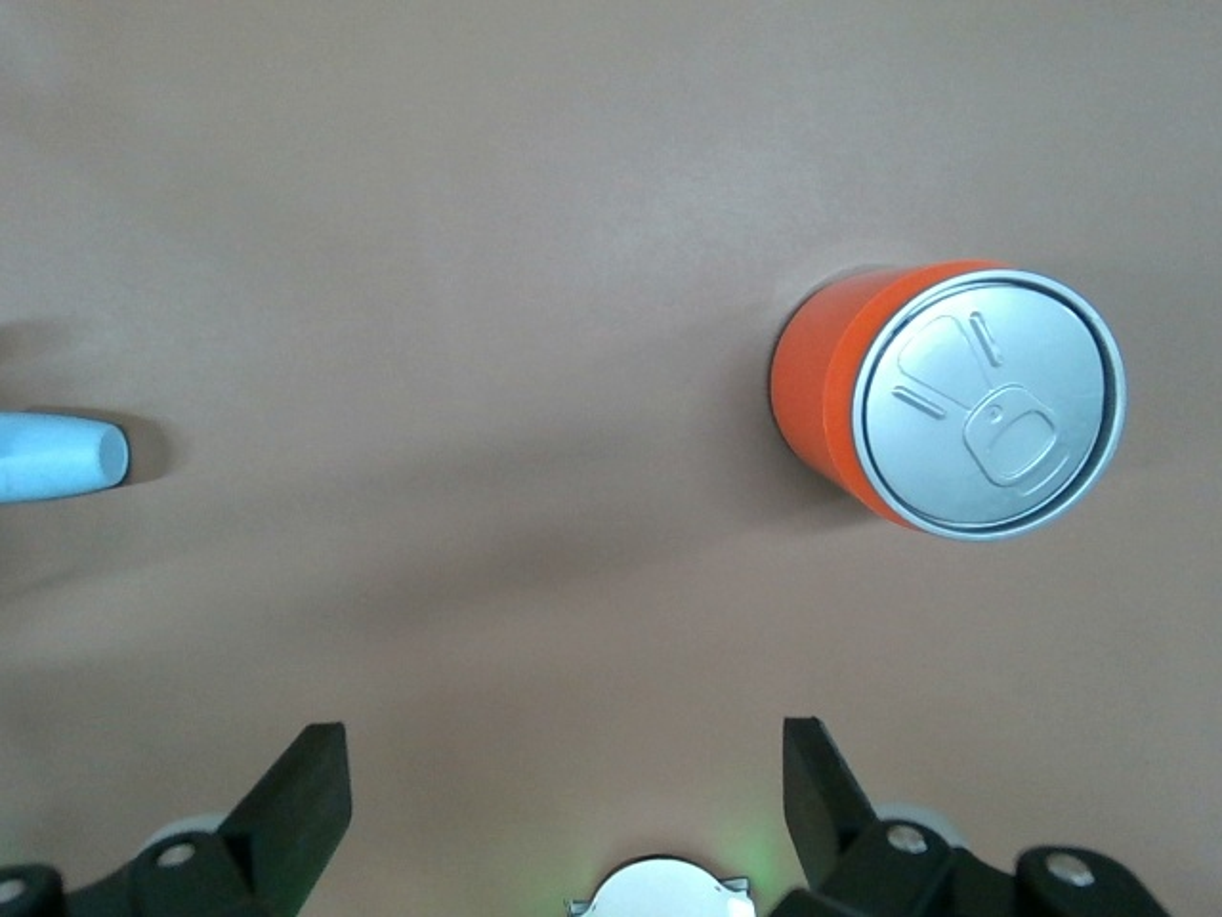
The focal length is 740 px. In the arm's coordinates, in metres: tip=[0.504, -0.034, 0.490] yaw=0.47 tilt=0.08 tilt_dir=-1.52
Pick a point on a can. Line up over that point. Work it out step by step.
Can: at (951, 390)
Where the gripper would land: (615, 424)
Error right in the picture ~ 0.206 m
Error up in the picture ~ 0.047 m
Picture right, in the arm's axes = (cos(yaw), sin(yaw)) = (cos(0.47), sin(0.47)) = (0.892, 0.453)
Picture up, in the arm's axes = (-sin(yaw), cos(yaw)) = (-0.453, 0.892)
Move = error right * picture right + error up * picture up = 0.206 * (0.892, 0.453) + 0.047 * (-0.453, 0.892) = (0.162, 0.135) m
Goal = tip + move = (0.504, -0.034) + (0.162, 0.135) = (0.666, 0.101) m
Distance to move = sqrt(0.162**2 + 0.135**2) = 0.211 m
Lined up to begin with (within 0.02 m)? 0.211 >= 0.02, so no
